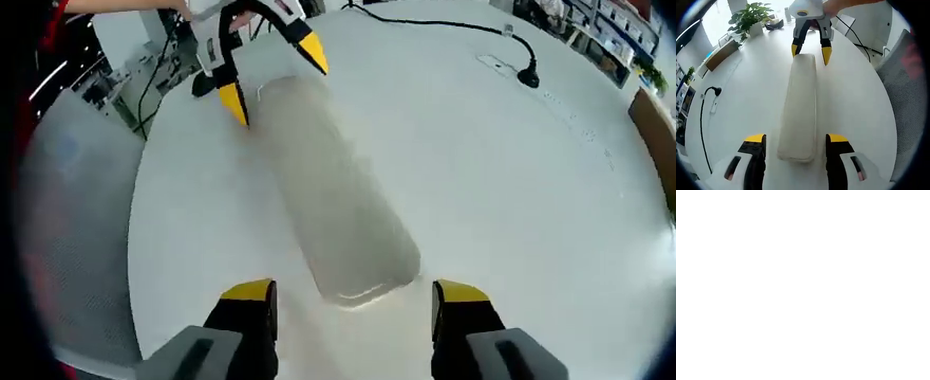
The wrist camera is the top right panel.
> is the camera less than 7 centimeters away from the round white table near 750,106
no
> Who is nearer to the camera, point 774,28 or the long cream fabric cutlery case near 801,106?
long cream fabric cutlery case near 801,106
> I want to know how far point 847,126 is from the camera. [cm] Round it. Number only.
14
